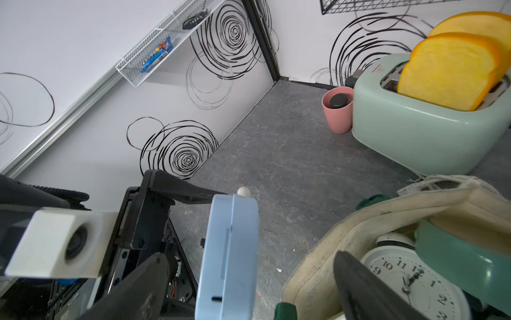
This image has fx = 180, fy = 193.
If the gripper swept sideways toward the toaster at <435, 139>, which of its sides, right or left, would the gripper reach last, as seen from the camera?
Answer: right
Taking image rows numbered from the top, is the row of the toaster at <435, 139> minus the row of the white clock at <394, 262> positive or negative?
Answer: negative
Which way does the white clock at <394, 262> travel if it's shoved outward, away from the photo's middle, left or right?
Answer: right
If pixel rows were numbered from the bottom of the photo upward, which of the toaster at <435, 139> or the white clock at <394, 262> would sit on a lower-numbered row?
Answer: the white clock
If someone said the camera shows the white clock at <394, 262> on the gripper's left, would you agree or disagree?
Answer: disagree
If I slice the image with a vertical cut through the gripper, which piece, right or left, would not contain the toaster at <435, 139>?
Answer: left
